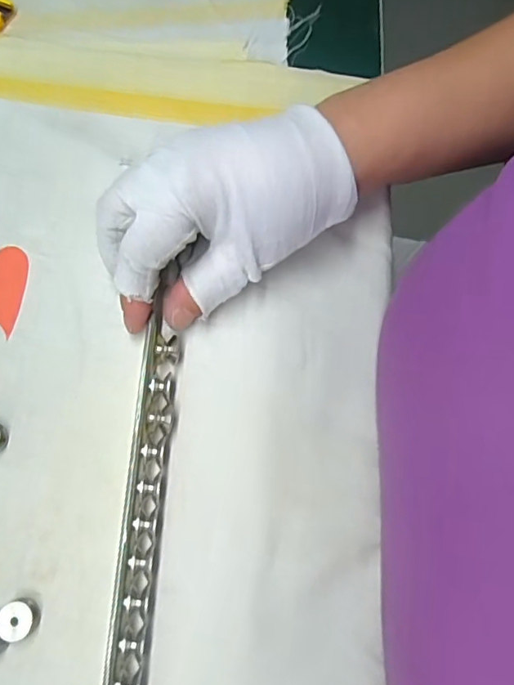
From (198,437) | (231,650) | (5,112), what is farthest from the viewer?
(5,112)

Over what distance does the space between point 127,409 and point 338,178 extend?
0.14 meters

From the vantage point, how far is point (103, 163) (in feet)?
0.94

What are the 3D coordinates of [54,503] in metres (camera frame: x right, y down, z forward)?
(-0.093, 0.073, 0.241)

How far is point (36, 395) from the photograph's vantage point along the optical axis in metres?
0.25

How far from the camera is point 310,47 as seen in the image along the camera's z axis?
0.32 m

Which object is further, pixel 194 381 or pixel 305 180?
pixel 194 381

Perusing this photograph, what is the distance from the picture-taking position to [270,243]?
23.8cm

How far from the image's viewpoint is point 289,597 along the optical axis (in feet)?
0.75

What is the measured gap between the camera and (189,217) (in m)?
0.22

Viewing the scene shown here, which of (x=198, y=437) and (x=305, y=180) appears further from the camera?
(x=198, y=437)

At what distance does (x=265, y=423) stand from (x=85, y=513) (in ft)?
0.30

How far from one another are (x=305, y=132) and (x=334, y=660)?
0.717 ft

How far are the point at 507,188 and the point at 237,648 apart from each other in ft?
0.69

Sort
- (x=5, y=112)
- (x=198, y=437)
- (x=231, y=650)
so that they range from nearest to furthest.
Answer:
1. (x=231, y=650)
2. (x=198, y=437)
3. (x=5, y=112)

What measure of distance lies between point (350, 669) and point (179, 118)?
283 mm

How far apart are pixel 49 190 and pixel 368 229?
17.6cm

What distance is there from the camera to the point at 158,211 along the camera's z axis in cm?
22.0

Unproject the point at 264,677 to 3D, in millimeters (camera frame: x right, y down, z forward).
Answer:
(2, 132, 224)

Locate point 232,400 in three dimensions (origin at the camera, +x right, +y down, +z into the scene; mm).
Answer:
(-13, 27, 257)

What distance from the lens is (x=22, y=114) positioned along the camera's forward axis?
295 millimetres

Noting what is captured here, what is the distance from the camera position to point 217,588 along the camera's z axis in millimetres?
231
